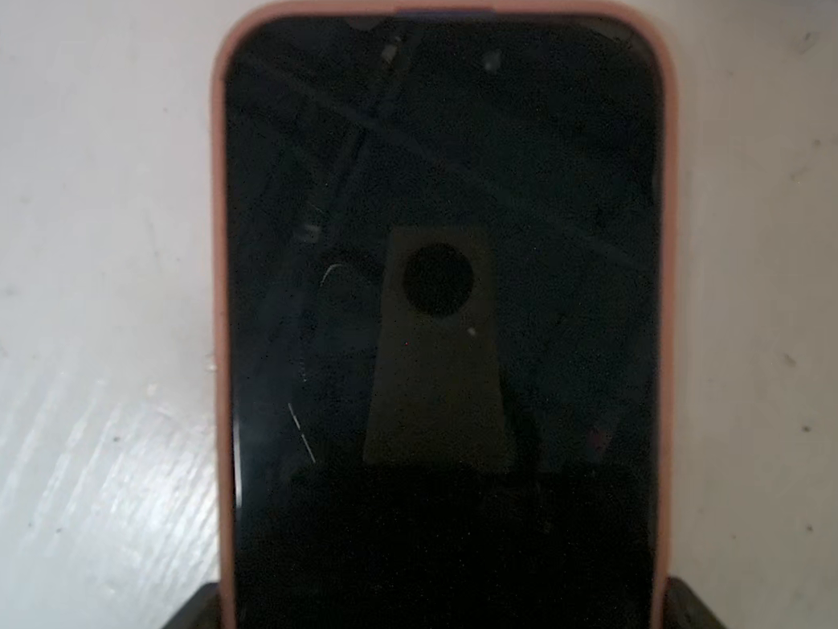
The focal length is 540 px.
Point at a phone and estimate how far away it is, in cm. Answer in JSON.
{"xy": [449, 143], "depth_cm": 8.8}
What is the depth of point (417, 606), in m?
0.090
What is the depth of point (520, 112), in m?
0.088
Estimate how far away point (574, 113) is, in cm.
8.8
